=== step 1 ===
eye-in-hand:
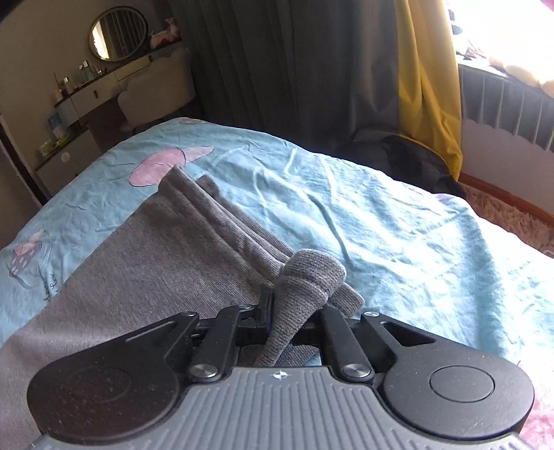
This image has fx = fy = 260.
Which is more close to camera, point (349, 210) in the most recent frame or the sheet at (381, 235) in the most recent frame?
sheet at (381, 235) in the most recent frame
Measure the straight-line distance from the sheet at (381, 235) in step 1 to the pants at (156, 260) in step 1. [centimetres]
19
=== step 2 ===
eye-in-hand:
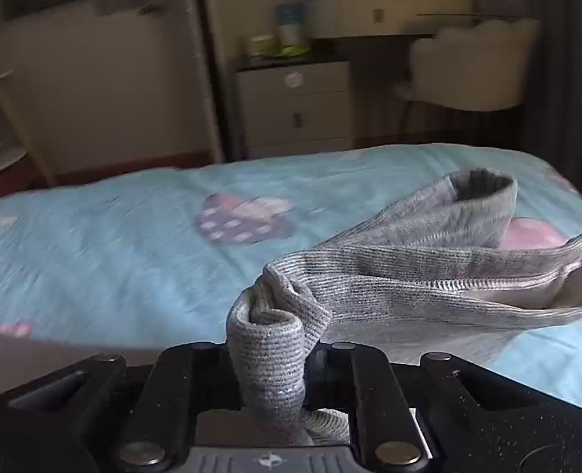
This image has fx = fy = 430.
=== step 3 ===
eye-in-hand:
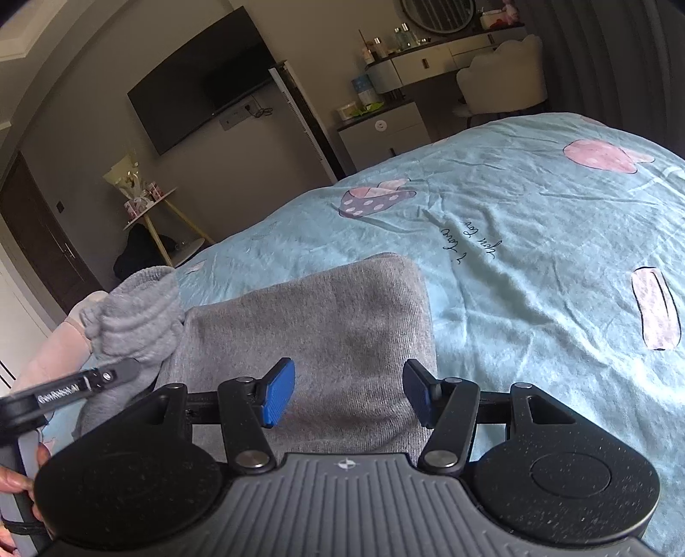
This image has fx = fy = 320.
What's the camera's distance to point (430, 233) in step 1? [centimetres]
19
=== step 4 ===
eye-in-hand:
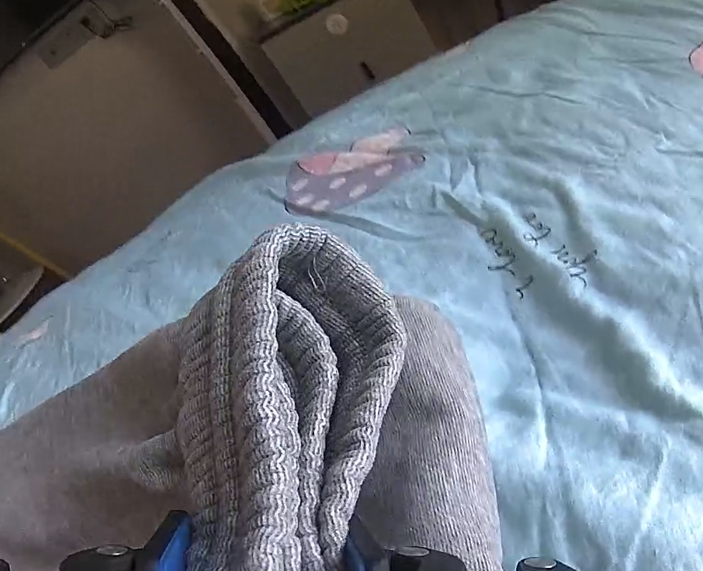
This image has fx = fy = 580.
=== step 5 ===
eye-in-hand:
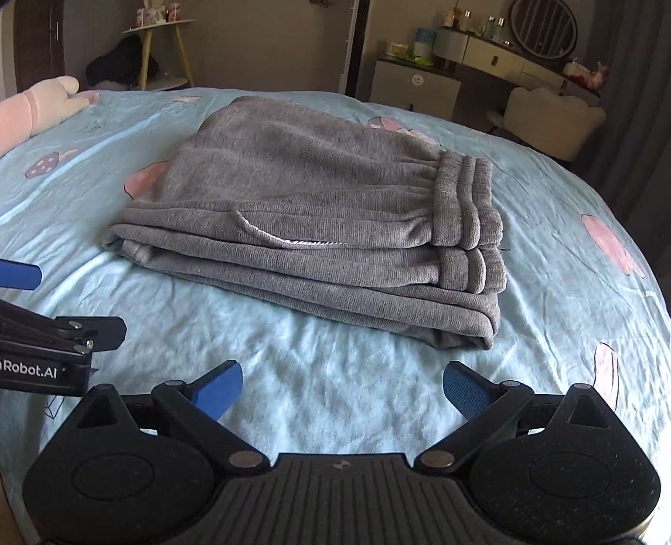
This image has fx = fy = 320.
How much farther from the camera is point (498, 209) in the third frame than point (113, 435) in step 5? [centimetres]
26
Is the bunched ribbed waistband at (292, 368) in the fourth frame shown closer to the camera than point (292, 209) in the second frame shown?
Yes.
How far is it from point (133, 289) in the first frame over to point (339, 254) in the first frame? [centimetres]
17
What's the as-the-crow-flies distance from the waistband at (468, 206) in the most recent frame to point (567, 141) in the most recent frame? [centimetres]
130
